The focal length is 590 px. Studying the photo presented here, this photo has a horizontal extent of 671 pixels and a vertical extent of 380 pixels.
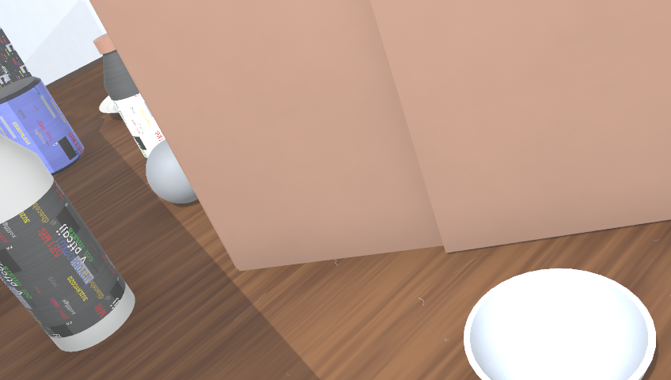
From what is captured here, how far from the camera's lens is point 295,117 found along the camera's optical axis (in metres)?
0.35

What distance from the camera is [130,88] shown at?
599mm

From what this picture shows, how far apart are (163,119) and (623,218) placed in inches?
11.17

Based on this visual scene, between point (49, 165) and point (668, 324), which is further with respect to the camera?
point (49, 165)

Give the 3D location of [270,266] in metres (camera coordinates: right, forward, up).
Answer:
(-0.048, 0.431, -0.056)

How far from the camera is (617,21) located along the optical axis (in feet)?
0.92

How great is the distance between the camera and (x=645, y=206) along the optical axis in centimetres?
33.6

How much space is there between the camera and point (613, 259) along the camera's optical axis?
331mm

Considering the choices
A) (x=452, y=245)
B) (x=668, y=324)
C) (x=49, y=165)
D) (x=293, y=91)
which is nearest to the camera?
(x=668, y=324)

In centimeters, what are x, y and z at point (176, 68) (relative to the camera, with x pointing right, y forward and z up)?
(-9.4, 35.0, 7.2)

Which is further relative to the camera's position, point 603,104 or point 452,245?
point 452,245

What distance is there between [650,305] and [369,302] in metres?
0.15

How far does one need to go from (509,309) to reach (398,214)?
10.0 cm

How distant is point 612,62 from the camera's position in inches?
11.50

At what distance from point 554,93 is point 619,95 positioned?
32 millimetres

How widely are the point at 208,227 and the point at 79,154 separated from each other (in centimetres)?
34.1

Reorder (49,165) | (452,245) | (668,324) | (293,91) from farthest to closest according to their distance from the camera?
(49,165) > (452,245) > (293,91) > (668,324)

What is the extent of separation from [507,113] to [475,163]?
3.5 centimetres

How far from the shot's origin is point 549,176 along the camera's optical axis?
33.4 centimetres

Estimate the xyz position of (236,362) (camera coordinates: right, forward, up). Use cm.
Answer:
(-6.0, 36.2, -10.5)

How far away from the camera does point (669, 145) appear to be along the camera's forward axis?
31.2 cm

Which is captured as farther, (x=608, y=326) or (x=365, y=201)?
(x=365, y=201)

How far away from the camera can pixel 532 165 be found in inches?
13.05
